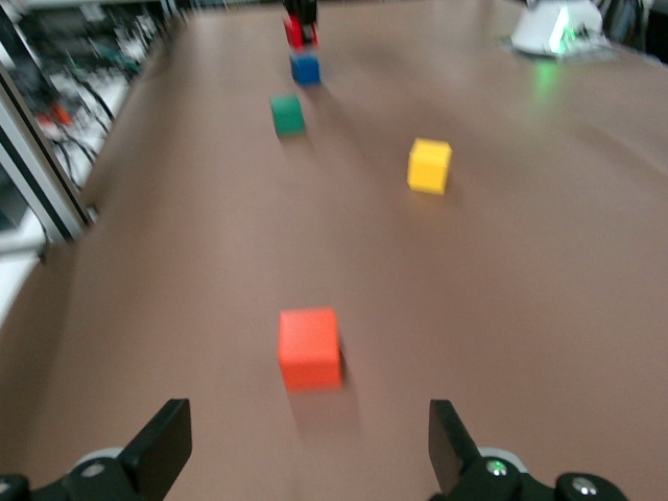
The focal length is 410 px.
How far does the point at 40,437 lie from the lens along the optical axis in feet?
1.11

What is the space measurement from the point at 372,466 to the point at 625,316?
30.3 centimetres

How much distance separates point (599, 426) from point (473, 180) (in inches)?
14.67

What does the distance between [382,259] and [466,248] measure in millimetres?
104

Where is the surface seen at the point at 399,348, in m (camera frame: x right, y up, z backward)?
(0.060, -0.091, -0.394)

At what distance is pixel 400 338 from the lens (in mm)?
401

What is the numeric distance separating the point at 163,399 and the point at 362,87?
0.76 m

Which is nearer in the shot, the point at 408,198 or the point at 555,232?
the point at 555,232

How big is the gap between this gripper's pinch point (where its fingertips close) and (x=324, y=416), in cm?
19.6

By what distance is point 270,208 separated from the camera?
57.0cm

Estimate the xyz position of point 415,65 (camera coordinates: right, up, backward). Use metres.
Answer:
(0.192, 0.463, -0.983)

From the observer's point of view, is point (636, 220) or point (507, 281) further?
point (636, 220)

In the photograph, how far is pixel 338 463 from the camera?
1.038 ft

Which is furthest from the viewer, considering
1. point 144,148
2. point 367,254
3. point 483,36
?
point 483,36

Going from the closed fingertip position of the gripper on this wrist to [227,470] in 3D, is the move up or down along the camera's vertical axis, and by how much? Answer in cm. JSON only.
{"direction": "down", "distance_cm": 10.7}

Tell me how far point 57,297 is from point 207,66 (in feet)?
2.58

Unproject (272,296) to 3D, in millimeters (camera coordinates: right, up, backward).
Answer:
(-71, -47, -447)

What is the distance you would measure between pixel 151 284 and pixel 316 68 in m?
0.64

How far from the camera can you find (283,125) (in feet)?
2.38

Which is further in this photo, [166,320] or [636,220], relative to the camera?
[636,220]

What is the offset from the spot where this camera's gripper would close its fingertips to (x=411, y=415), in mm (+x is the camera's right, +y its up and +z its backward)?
(74, -75, -179)

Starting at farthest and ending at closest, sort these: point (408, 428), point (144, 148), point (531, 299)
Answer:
point (144, 148) → point (531, 299) → point (408, 428)

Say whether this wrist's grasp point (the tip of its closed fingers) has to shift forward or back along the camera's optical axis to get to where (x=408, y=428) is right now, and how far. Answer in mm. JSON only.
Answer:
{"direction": "forward", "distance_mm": 171}

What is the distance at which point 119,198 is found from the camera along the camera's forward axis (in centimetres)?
60.0

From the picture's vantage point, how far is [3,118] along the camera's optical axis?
1.400 ft

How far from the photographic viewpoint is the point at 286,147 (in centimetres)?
69.7

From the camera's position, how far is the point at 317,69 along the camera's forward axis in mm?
898
